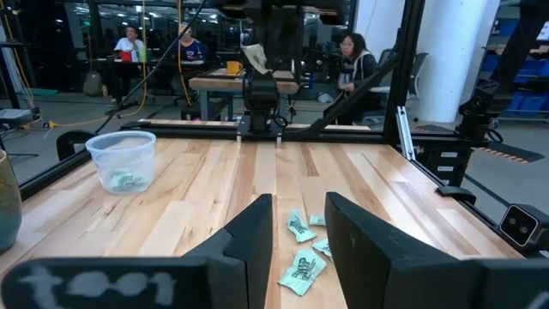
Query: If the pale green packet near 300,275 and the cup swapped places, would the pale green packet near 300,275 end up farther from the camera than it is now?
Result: yes
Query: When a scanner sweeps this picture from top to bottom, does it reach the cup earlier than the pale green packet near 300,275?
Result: yes
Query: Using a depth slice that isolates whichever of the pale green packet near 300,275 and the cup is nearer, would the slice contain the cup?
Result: no
